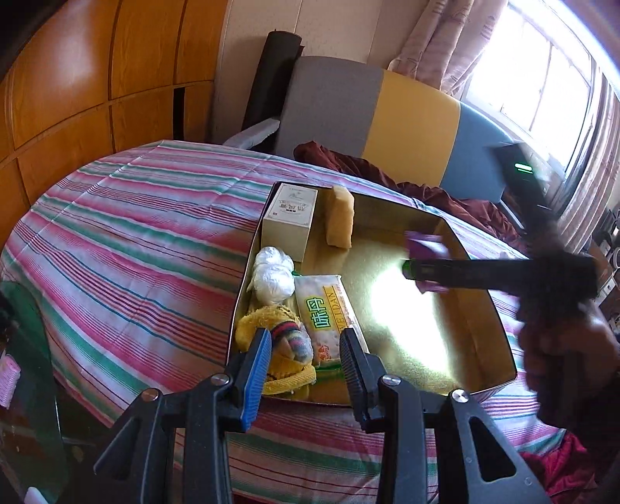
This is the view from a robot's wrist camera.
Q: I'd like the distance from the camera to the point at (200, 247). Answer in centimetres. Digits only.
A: 28
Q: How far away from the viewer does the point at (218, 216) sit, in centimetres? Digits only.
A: 32
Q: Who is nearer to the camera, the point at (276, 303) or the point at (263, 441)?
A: point at (263, 441)
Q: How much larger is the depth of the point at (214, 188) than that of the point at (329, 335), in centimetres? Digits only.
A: 18
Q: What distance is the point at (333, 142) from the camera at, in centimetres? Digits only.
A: 89
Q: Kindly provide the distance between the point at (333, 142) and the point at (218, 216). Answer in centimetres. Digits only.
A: 77
